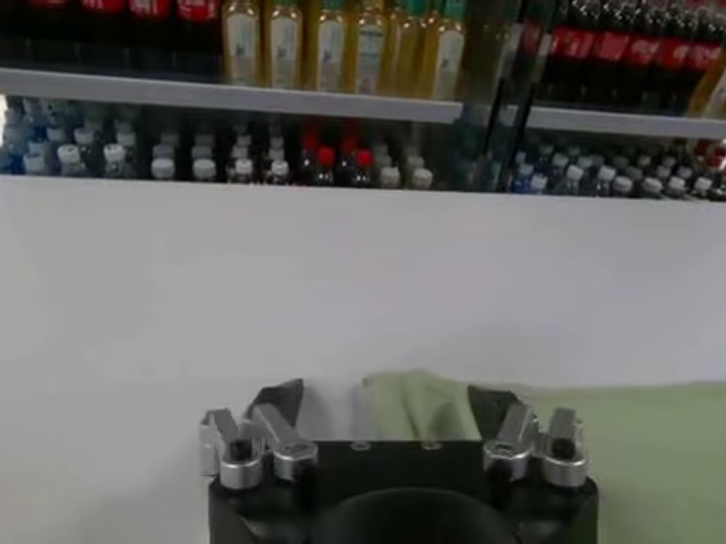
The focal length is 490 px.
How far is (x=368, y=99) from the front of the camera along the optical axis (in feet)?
2.840

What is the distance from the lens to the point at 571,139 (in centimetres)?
122.9

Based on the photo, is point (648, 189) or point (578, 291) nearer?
point (578, 291)

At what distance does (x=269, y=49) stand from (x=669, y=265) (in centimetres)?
69.2

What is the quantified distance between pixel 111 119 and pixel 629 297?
3.230 feet

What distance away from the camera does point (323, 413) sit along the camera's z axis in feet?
0.733

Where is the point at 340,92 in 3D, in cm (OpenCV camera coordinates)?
(-4.0, -31.9, 87.2)

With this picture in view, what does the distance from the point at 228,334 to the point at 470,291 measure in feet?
0.504

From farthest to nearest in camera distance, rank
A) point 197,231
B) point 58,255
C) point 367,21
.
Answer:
point 367,21
point 197,231
point 58,255

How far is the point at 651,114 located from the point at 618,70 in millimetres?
124

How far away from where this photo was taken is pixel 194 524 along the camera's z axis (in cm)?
17.6

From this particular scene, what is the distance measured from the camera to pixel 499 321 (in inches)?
11.61

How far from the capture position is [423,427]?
22.0 centimetres

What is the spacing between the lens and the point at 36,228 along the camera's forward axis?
30.7 cm

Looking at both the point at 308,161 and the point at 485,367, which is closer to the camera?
the point at 485,367

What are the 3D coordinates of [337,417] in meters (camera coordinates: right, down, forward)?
(-0.012, 0.067, 0.223)

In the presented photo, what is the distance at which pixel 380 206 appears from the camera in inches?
15.42

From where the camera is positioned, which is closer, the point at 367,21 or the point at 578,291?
the point at 578,291

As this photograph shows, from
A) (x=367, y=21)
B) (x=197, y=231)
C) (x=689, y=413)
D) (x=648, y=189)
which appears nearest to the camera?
(x=689, y=413)

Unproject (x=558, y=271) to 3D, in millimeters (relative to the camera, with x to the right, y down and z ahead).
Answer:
(140, 0, 350)

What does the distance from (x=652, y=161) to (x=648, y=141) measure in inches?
4.01

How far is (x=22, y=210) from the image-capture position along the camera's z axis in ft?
1.050

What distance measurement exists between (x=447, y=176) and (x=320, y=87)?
324mm
